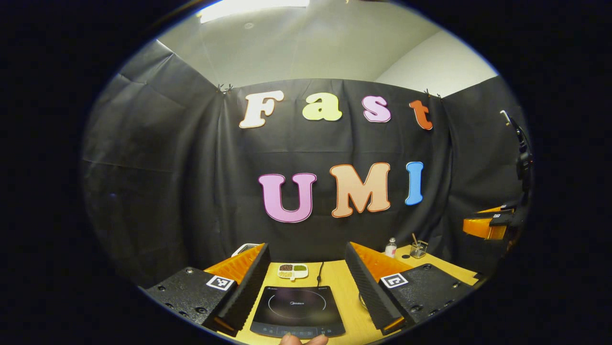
Checking: how far is the point at (x=270, y=242) from my camera right now, in cm? Format: JSON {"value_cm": 75}
depth from camera for the wooden worktop located at (x=335, y=278)
(Unit: cm) Format: JSON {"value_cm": 56}
camera to the small bottle located at (x=391, y=248) distance pls
(Unit: cm) Format: JSON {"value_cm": 58}
How far does the camera sit from the small sectioned dish located at (x=292, y=270), in cm? Format: JSON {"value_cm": 63}
